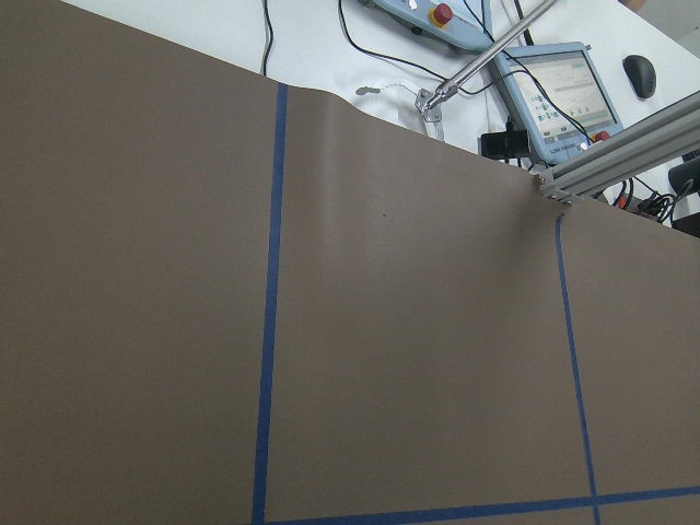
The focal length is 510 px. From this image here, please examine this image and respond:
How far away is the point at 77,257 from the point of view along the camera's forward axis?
0.364 metres

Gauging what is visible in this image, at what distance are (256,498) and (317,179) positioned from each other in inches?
11.15

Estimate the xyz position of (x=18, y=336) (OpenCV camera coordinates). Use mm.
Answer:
(-218, 46, 332)

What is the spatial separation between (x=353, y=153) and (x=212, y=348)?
0.248 meters

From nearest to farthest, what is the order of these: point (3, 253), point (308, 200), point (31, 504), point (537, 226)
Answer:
point (31, 504)
point (3, 253)
point (308, 200)
point (537, 226)

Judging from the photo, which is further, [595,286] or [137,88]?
[595,286]

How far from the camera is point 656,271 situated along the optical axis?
0.780m

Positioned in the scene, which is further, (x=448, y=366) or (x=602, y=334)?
(x=602, y=334)

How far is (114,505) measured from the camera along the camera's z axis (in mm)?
334

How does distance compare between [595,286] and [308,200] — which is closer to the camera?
[308,200]

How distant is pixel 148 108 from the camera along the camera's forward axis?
423 mm

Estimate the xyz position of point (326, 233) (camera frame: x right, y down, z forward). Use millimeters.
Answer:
(-23, -30, 481)

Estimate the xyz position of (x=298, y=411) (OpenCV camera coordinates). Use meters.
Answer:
(-0.043, 0.120, 0.418)

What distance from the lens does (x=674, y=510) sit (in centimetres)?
64.2

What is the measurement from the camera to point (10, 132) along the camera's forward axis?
0.364 m

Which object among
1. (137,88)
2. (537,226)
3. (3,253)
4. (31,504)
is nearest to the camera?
(31,504)

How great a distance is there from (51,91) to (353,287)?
0.960 feet

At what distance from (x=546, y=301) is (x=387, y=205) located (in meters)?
0.244

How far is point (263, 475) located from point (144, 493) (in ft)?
0.280

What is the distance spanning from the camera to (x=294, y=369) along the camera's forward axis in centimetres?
42.7

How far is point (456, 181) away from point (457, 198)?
0.023 meters

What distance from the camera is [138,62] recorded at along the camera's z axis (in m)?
0.430

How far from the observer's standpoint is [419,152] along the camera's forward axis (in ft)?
1.893
